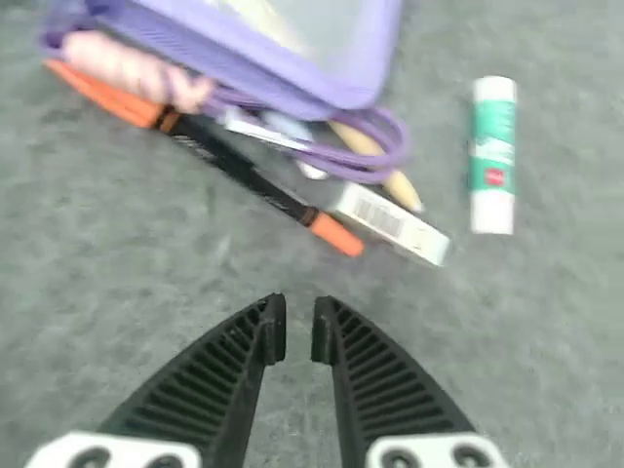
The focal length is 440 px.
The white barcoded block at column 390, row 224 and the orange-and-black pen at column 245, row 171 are 2.7 in apart.
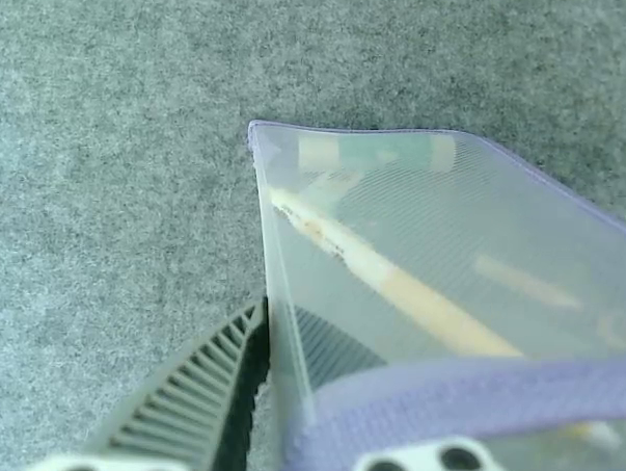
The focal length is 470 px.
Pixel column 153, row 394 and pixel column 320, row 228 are 4.9 in apart.
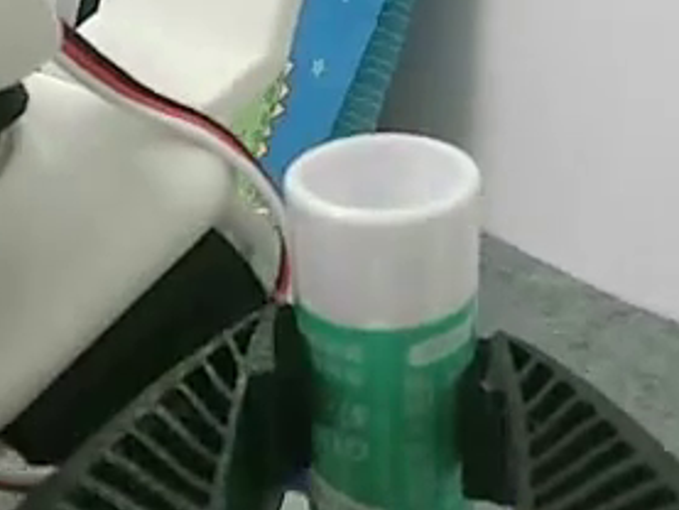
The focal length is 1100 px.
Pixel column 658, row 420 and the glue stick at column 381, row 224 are 14.4 in apart.
